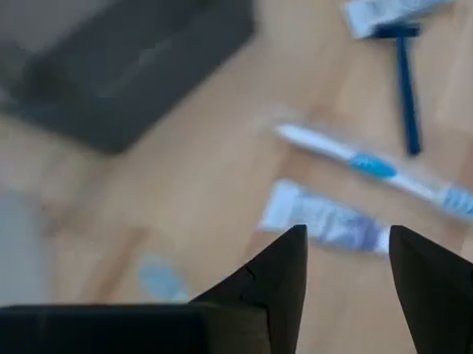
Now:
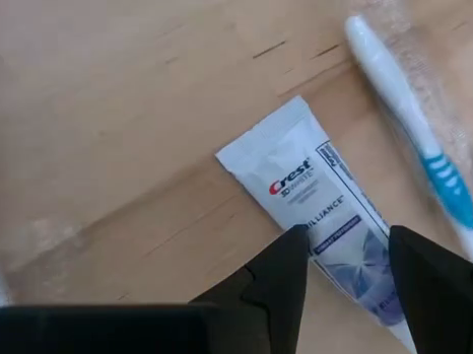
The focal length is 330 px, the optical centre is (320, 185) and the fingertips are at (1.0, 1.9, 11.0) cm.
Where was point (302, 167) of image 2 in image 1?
[296, 207]
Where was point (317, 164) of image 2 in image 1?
[303, 202]
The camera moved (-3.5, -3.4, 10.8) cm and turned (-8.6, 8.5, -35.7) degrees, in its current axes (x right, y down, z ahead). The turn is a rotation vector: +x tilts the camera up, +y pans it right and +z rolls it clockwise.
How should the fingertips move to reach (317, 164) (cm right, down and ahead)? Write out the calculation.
Match in image 1: (303, 202)
Lens distortion: small
Without the rotation = (303, 202) rotated by (8.6, -8.5, 35.7) degrees = (264, 127)
Shift in x = 264 − 317 = -53 px
Pixels from centre = 264 − 320 = -56 px
Depth = (focal length × move right − pixels from centre × move ahead) ÷ shift = (330 × (-3.5) − (-56) × 10.8) ÷ (-53) = (-1155 − (-604.8)) ÷ (-53) = -550.2 ÷ (-53) = 10.4 cm
Right of the camera = (x − centre x) × depth ÷ focal length = (317 − 320) × 10.4 ÷ 330 = -0.1 cm
Down from the camera = (y − centre y) × depth ÷ focal length = (164 − 185) × 10.4 ÷ 330 = -0.7 cm
From the fingertips = (right, down, depth) − fingertips = (-0.1, -0.7, 10.4) − (1.0, 1.9, 11.0) = (-1.1, -2.6, -0.6) cm
Would closing now pinch that exact spot? no
